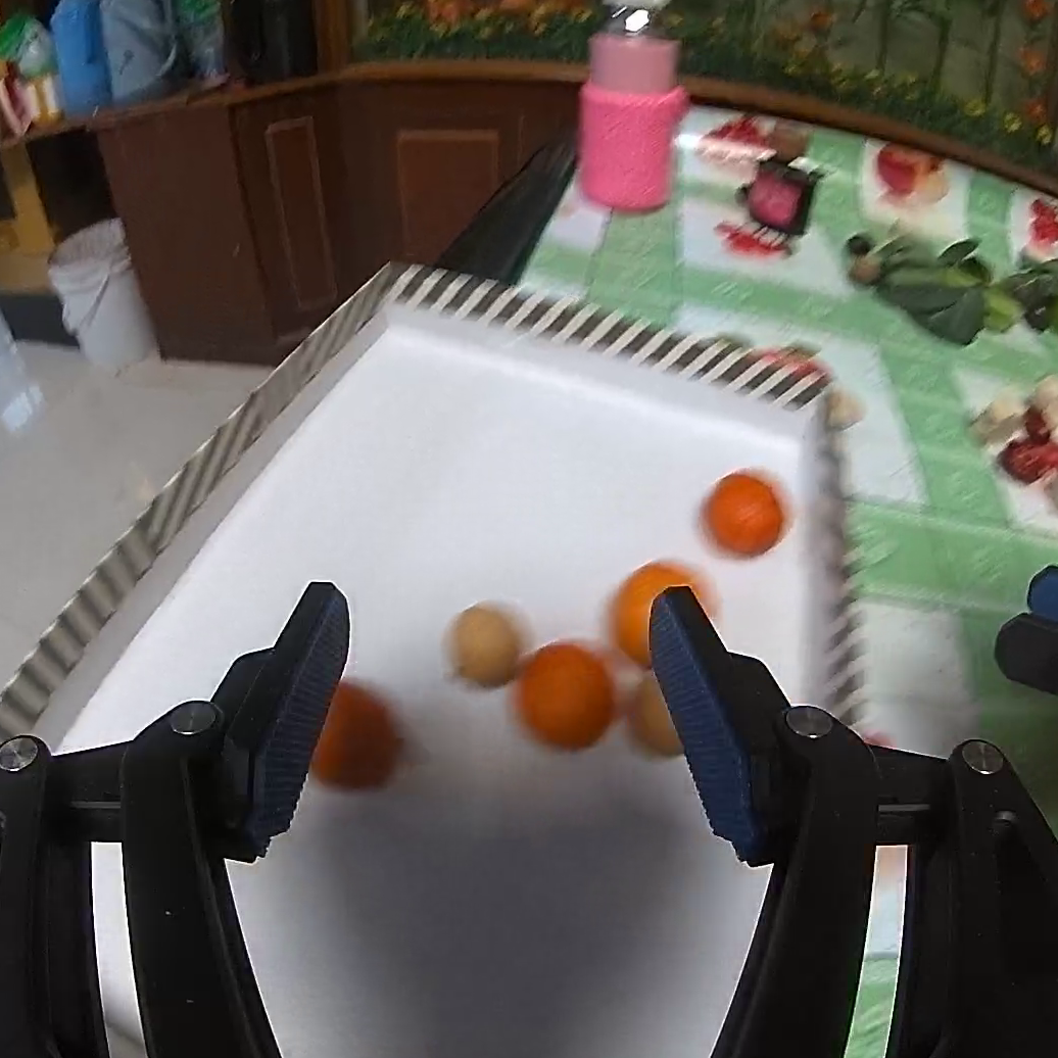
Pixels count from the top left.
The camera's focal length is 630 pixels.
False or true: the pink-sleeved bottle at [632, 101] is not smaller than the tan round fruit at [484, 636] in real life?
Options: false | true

true

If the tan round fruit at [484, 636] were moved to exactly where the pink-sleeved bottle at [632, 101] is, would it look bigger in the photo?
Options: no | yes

no

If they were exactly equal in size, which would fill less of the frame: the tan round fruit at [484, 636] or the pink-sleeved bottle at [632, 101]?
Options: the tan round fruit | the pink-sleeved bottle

the pink-sleeved bottle

